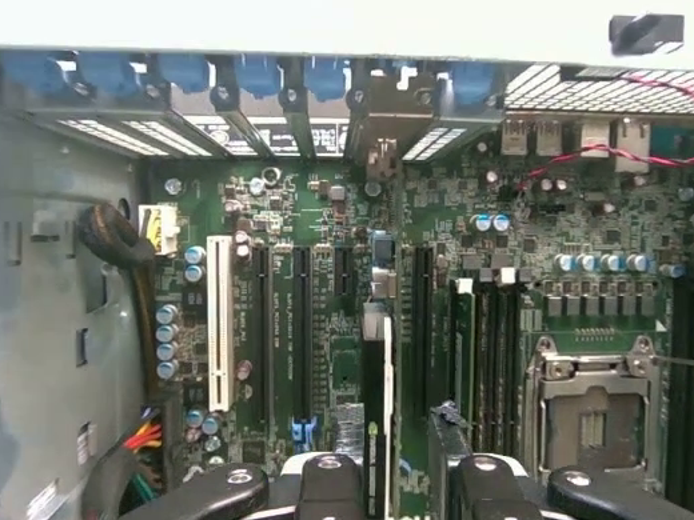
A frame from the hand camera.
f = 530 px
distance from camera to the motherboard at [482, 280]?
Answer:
25.5 centimetres
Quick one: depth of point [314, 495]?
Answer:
9.5 centimetres
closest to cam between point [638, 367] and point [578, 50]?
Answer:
point [578, 50]
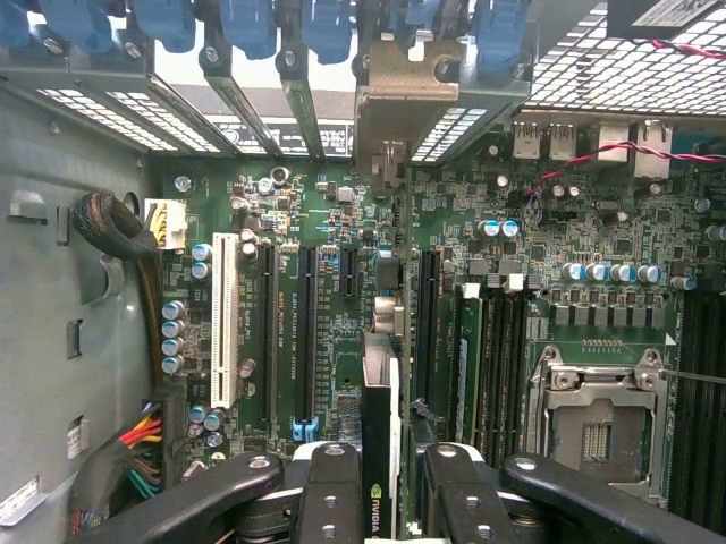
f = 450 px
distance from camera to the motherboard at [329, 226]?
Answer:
22.9 centimetres
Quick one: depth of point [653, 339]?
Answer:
23.8 centimetres
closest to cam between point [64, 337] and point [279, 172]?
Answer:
point [64, 337]
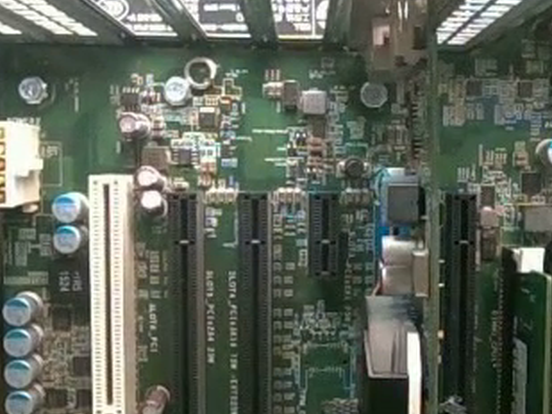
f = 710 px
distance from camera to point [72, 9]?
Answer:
17.1 centimetres
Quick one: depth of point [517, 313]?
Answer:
19.9 centimetres
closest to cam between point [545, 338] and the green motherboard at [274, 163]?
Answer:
point [545, 338]
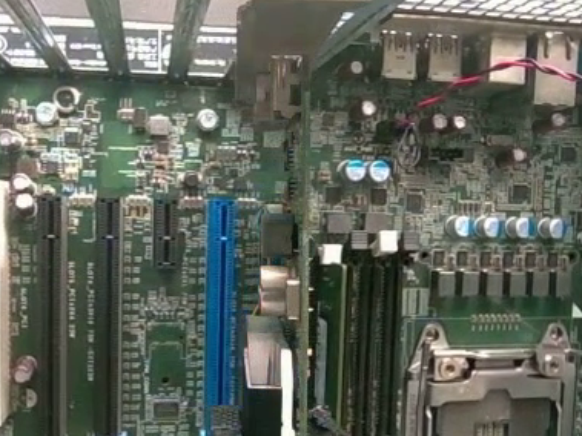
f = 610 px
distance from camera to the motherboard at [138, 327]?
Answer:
22.3 centimetres
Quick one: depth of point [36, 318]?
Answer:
21.4 centimetres
